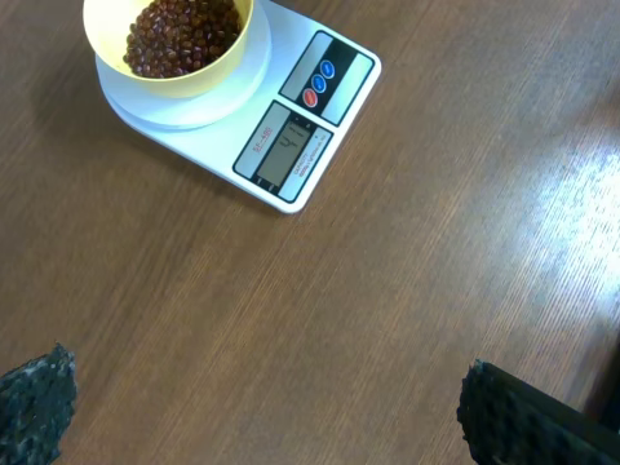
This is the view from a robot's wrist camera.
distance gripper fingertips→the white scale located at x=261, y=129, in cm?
26.3 centimetres
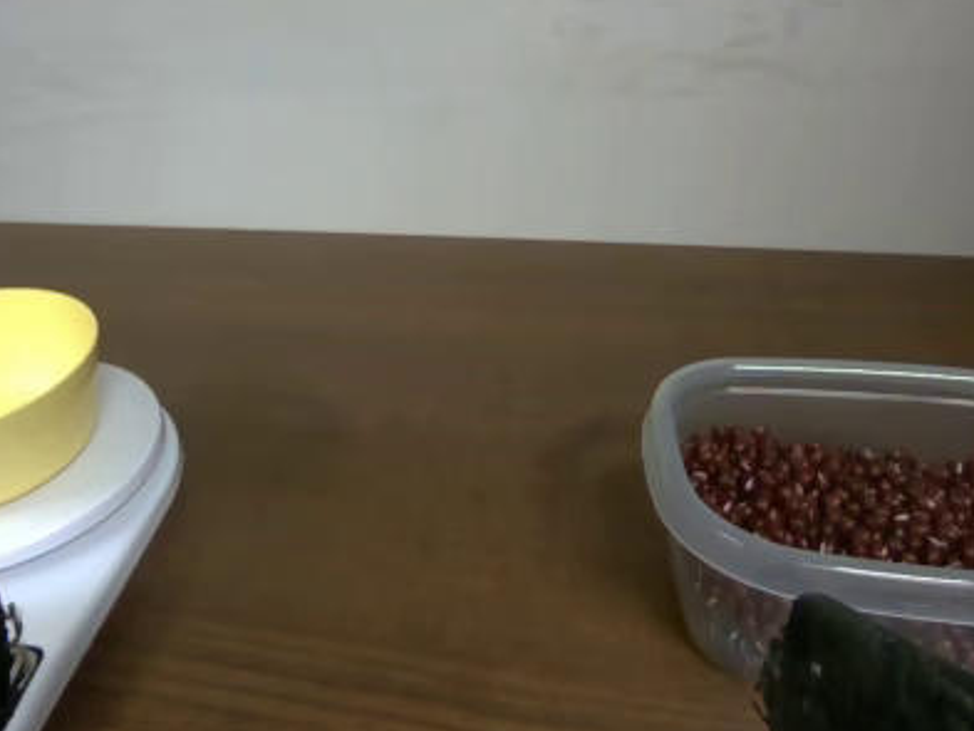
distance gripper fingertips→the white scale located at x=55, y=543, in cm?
25.3 centimetres
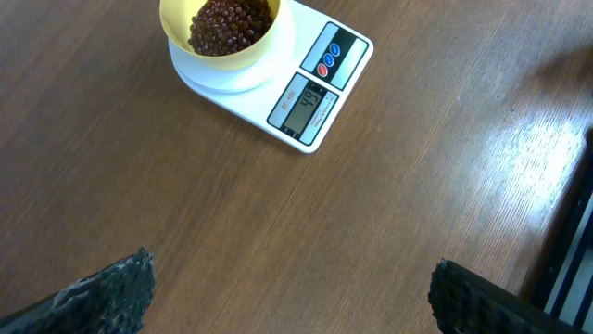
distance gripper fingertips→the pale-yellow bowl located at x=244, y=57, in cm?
24.2 centimetres
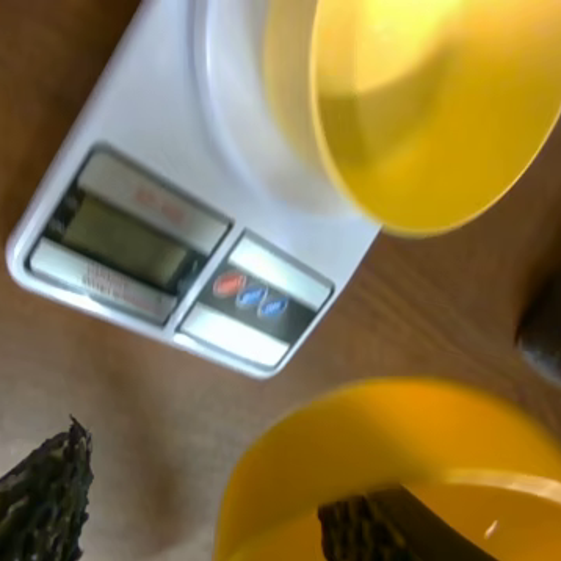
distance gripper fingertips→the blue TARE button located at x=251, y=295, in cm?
14.7 centimetres
